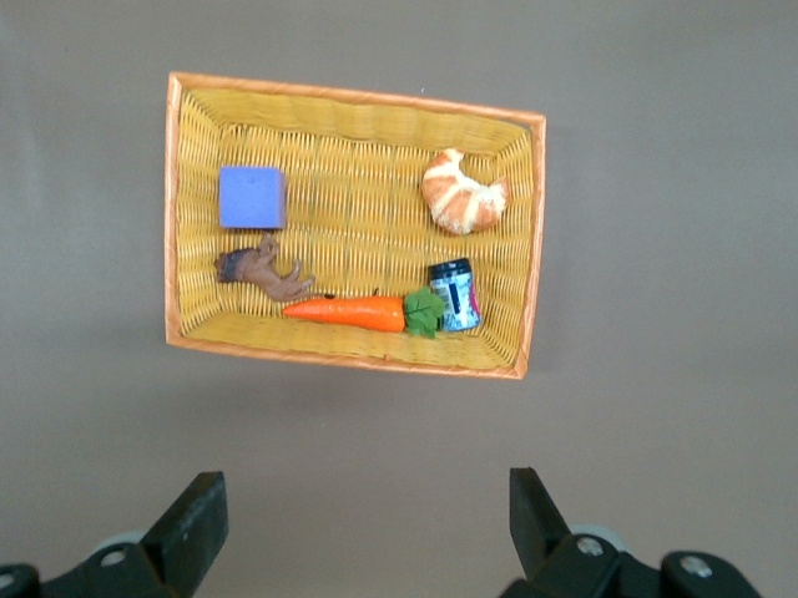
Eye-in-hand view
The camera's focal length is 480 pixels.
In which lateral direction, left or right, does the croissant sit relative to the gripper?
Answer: Right
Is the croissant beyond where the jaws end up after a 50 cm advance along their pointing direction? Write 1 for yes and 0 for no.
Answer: 0
